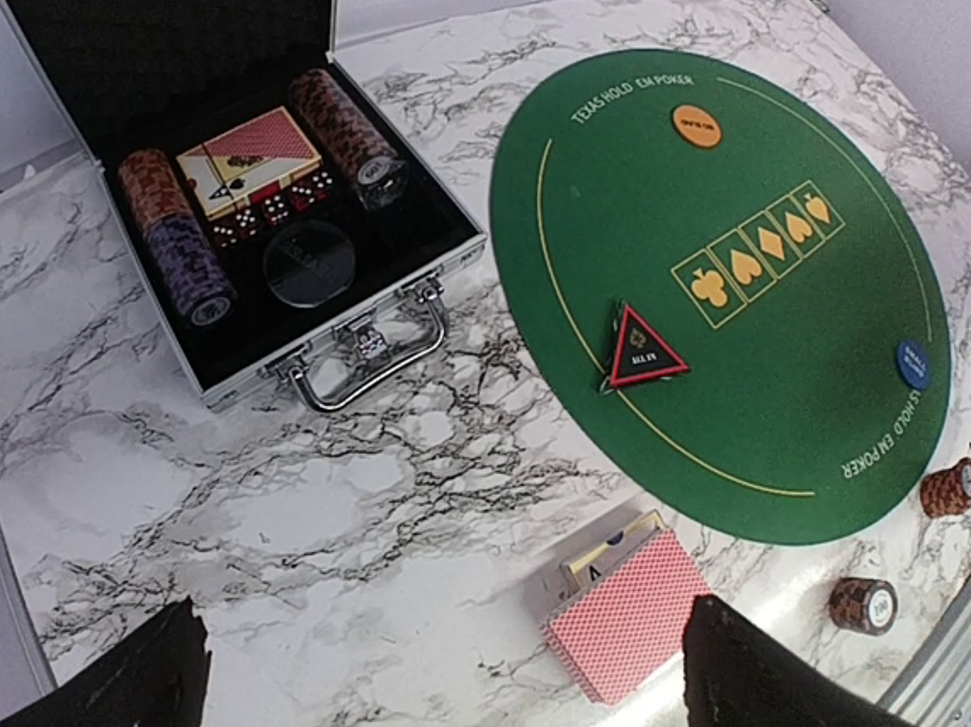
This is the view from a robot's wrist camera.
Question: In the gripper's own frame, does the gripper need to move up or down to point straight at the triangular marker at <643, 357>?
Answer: down

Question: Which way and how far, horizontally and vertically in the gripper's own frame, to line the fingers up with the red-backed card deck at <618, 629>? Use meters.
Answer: right: 0.097 / down: 0.169

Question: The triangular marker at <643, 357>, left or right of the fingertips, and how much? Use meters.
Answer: right: 0.135

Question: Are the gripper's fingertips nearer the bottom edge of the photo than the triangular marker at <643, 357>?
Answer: yes

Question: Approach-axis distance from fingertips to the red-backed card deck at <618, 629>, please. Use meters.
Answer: 0.124

